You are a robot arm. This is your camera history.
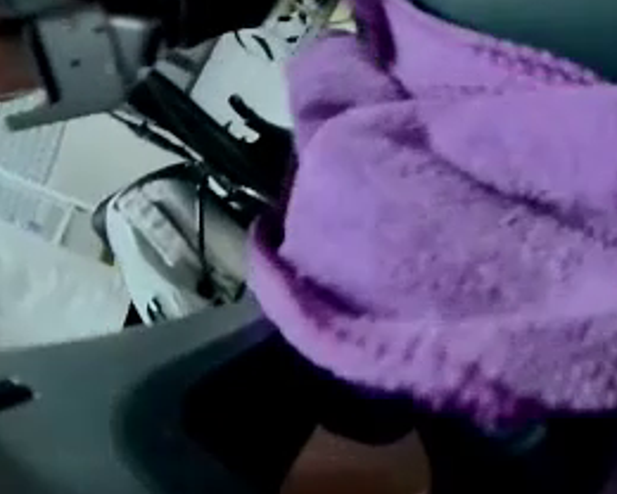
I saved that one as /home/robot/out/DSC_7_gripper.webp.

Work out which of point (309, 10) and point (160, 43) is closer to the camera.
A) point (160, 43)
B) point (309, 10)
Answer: A
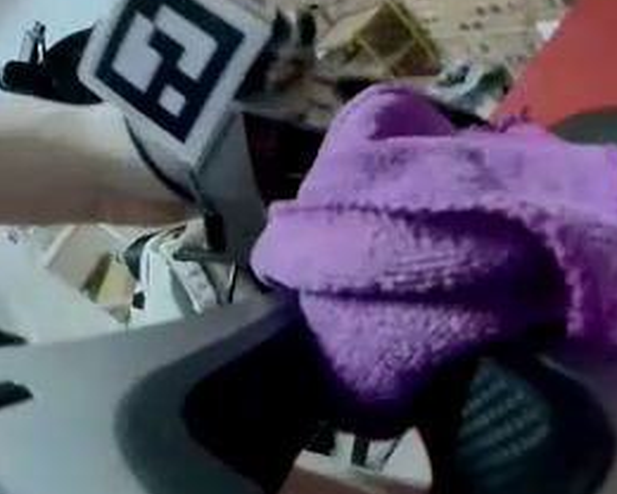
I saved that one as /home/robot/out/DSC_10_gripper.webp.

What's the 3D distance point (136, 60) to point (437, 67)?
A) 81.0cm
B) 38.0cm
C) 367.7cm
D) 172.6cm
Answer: D
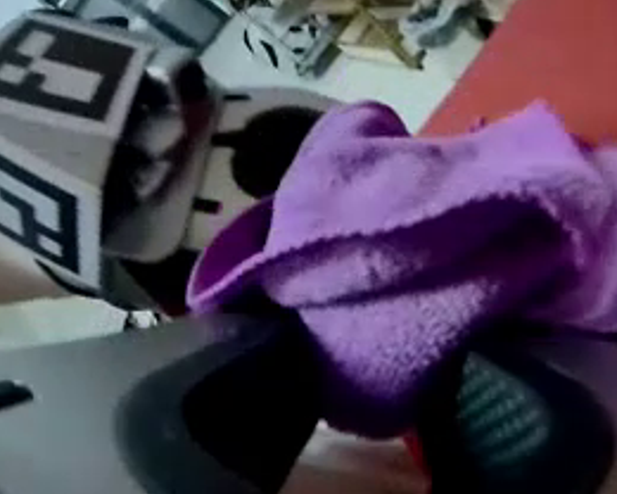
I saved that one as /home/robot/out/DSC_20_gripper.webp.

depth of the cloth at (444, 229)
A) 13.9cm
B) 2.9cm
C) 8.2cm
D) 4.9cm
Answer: C
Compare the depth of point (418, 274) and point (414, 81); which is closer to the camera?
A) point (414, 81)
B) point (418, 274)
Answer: B
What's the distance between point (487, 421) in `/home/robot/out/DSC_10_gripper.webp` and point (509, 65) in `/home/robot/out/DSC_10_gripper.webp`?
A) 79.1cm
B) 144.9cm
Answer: B
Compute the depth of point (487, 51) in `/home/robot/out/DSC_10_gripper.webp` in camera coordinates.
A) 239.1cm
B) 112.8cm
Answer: B
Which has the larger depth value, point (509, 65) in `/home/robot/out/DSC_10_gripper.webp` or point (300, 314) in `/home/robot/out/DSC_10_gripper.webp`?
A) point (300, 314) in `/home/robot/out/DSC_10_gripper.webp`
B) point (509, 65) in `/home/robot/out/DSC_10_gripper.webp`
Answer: B
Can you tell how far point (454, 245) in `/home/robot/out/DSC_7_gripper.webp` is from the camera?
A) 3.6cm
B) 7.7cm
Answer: B
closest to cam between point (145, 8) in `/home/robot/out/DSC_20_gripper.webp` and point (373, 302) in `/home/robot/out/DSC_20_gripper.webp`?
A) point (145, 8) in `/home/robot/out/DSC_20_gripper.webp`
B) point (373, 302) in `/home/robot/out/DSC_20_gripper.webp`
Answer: B
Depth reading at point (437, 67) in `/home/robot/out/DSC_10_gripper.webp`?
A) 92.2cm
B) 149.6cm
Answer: B
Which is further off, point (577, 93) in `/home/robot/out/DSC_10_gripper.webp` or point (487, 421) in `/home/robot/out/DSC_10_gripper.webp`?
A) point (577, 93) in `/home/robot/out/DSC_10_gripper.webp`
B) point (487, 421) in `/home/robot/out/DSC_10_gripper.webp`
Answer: A
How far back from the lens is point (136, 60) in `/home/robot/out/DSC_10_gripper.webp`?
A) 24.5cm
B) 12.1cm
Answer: B
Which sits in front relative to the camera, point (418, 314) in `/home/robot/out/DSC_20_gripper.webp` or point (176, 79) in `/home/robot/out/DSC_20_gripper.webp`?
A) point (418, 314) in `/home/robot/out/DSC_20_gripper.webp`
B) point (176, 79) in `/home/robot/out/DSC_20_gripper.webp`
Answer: A
